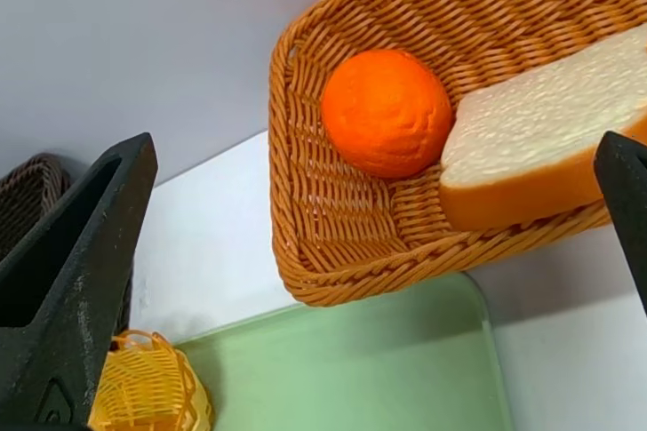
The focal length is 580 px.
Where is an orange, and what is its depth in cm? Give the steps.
Pixel: (387, 113)
Edges: (351, 58), (422, 169)
Apparent span = √((422 - 351)² + (169 - 58)²) = 132 px
True span ≈ 7.7 cm
Distance = focal length · true span / apparent span = 580 · 7.7 / 132 = 33.8 cm
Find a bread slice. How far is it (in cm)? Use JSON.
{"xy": [534, 120], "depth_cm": 26.0}
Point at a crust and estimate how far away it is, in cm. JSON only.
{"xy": [534, 195], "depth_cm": 22.5}
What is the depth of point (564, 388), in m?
0.293
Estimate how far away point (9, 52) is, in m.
0.402
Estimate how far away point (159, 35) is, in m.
0.395
